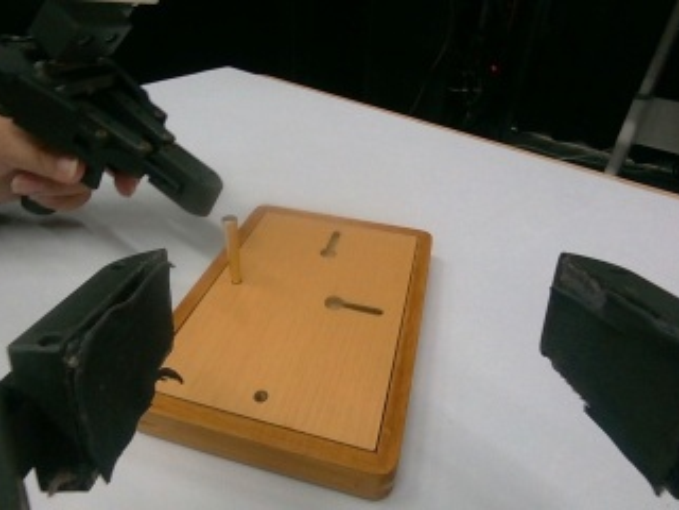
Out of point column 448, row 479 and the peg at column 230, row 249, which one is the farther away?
the peg at column 230, row 249

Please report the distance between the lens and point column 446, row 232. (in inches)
13.5in

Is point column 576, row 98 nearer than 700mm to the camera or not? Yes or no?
no

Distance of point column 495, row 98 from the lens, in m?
2.017m

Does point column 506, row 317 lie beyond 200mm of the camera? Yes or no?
yes

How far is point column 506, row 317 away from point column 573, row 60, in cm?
167.0cm

